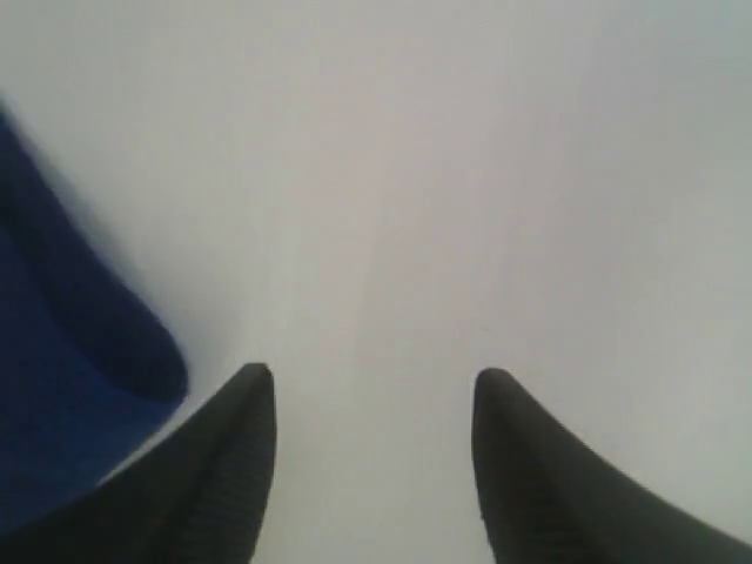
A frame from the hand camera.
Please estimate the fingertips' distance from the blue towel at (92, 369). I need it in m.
around 0.085 metres

